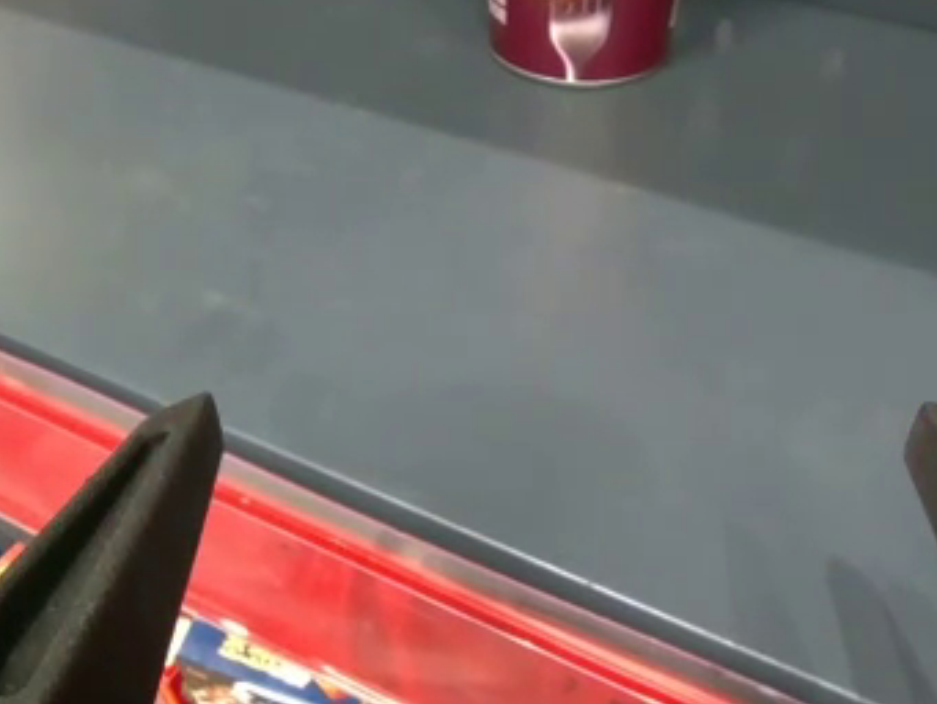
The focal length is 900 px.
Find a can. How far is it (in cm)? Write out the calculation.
Position in the image: (581, 15)
Edges: (490, 23), (671, 23)
Size in pixels = 671 − 490 = 181 px
Physical size ≈ 6.1 cm
Distance from the camera = focal length × physical size ÷ size in pixels = 900 × 6.1 ÷ 181 = 30.3 cm
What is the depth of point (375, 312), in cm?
22.6
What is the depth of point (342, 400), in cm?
20.5
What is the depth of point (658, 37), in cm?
30.0
